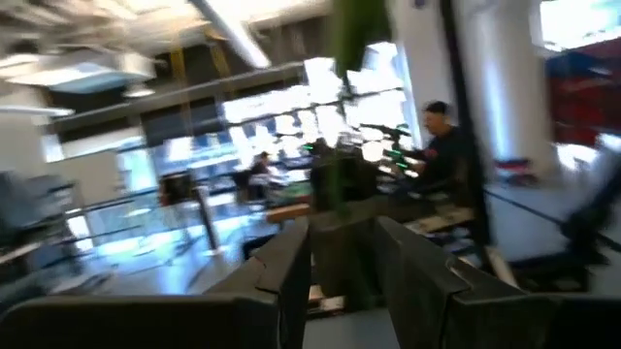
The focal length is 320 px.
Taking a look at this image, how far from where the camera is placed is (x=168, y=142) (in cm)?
449.2

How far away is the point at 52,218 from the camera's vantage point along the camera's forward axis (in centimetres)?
333.6

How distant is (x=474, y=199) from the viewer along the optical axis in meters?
0.764

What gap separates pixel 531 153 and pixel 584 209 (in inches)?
169.63

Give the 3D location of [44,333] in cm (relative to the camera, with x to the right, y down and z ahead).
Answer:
(-3.1, 1.8, 3.6)

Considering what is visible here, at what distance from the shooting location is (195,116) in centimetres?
448.6

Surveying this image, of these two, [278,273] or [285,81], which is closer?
[278,273]

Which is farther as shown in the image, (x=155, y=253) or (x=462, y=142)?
(x=155, y=253)

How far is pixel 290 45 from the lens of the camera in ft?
14.286

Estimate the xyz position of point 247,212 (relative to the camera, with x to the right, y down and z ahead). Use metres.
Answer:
(-0.891, 0.477, 4.266)

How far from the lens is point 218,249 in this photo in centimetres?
403.2

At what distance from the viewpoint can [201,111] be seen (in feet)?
14.706

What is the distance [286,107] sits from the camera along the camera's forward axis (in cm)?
444.3

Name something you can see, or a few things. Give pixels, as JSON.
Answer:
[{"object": "blurred green stalk", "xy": [359, 34]}]

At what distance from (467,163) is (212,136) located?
4.162 m

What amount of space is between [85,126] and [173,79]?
1.457 m

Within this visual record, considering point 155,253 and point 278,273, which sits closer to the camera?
point 278,273

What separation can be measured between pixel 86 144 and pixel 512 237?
5.473 meters
